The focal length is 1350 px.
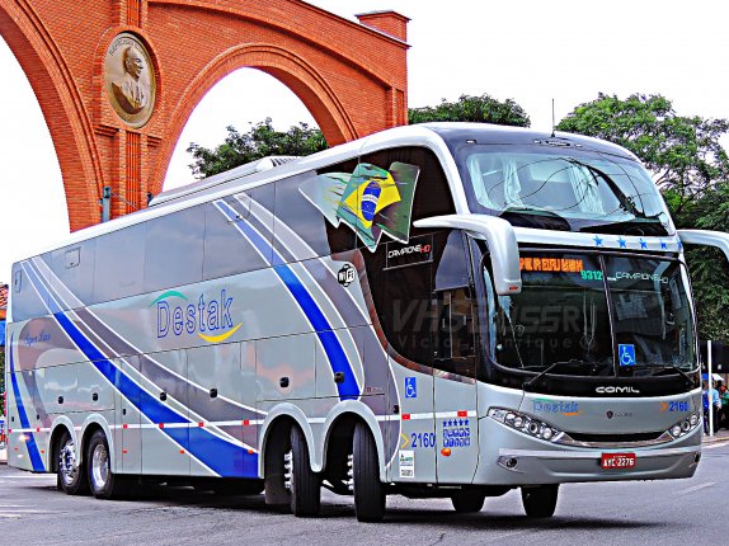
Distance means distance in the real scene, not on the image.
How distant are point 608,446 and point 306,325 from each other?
412 centimetres

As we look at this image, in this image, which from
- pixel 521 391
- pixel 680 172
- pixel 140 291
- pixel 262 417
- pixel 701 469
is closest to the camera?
pixel 521 391

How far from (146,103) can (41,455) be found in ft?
33.1

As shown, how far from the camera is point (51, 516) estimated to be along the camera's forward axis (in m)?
16.6

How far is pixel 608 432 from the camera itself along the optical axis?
1292cm

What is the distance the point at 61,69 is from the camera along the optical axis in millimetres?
27555

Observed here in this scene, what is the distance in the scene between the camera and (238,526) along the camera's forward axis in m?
14.6

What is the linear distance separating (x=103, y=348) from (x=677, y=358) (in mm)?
9870

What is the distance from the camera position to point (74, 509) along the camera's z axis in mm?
17840

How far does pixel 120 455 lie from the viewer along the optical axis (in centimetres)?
1990

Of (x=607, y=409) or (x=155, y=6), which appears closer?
(x=607, y=409)

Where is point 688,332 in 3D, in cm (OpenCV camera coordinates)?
(331, 60, 1375)

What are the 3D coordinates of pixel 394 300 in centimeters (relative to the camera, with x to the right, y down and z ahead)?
(31, 28, 1399)

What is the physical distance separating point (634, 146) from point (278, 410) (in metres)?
37.3

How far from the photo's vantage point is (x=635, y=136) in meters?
52.3

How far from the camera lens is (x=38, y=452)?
74.4 ft

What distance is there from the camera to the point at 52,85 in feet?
90.0

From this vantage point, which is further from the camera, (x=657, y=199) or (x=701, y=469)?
(x=701, y=469)

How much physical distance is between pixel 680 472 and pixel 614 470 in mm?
962

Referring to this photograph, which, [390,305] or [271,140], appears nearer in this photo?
[390,305]

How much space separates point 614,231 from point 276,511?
6.16 meters

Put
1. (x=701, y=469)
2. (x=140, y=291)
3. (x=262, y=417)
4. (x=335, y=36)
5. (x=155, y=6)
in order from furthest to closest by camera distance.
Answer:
(x=335, y=36)
(x=155, y=6)
(x=701, y=469)
(x=140, y=291)
(x=262, y=417)

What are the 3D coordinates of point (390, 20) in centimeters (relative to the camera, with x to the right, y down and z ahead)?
(77, -750, 4026)
